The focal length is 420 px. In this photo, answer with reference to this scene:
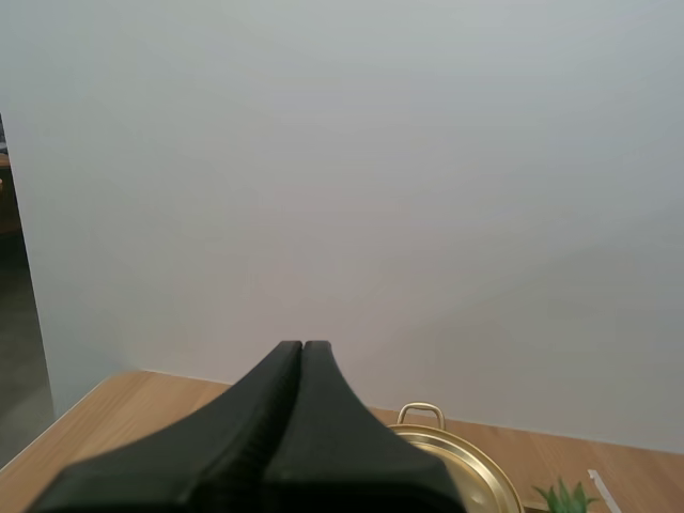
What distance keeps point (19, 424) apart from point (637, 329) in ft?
5.070

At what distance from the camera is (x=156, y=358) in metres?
0.601

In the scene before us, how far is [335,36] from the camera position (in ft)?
1.438

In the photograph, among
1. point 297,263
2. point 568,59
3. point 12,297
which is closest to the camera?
point 568,59

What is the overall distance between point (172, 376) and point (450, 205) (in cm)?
46.5

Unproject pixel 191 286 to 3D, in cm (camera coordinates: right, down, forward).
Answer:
(-21.3, 4.4, 56.0)

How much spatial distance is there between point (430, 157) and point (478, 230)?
0.107 meters

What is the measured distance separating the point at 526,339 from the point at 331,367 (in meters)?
0.505

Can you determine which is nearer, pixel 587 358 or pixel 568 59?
pixel 568 59

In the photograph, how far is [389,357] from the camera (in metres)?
0.568

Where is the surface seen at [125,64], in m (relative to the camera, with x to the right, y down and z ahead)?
(-0.254, -0.215, 0.466)

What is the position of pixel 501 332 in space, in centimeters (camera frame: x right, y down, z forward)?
(20.0, 10.3, 54.3)

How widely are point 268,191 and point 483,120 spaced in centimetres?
26.2

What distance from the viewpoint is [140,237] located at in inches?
21.28

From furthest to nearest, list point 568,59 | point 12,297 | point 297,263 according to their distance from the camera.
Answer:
1. point 12,297
2. point 297,263
3. point 568,59

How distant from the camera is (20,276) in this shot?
211.5cm

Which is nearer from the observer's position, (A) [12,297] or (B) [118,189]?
(B) [118,189]

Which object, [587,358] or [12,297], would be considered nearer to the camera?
[587,358]

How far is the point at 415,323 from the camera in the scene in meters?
0.550

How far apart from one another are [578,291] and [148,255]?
1.831 ft

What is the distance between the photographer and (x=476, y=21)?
0.431 m

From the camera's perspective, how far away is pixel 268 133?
481 millimetres

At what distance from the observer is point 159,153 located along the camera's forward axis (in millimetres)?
500
